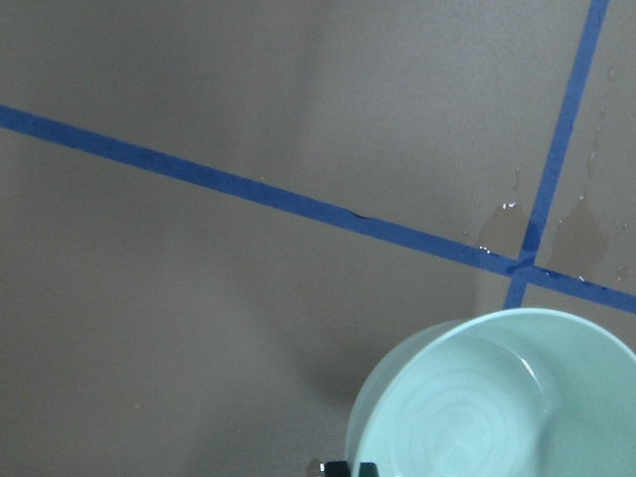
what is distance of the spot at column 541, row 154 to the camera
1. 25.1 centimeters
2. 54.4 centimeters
1.
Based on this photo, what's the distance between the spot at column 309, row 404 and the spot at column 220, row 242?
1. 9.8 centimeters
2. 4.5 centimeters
1.
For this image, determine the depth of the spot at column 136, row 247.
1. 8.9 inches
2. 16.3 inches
1.
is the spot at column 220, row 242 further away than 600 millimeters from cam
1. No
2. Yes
1.
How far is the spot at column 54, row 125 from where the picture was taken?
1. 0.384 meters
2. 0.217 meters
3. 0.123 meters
2.
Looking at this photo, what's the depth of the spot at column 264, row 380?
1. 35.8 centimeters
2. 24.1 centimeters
2.
